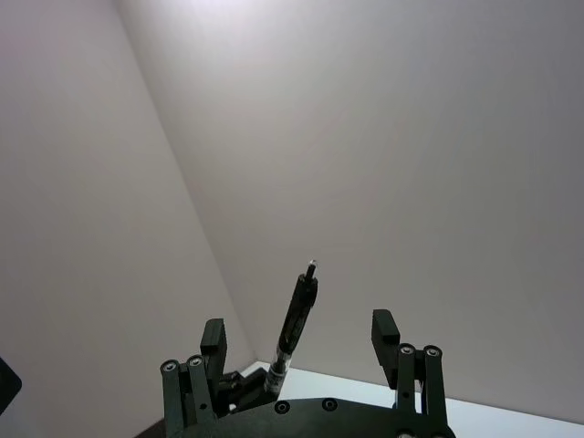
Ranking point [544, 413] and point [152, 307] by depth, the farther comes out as point [152, 307].
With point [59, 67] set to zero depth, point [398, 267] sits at -14.3 centimetres.
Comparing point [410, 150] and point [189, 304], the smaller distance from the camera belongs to point [410, 150].
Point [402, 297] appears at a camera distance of 58.6 centimetres.
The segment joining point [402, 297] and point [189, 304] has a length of 53.0 centimetres.
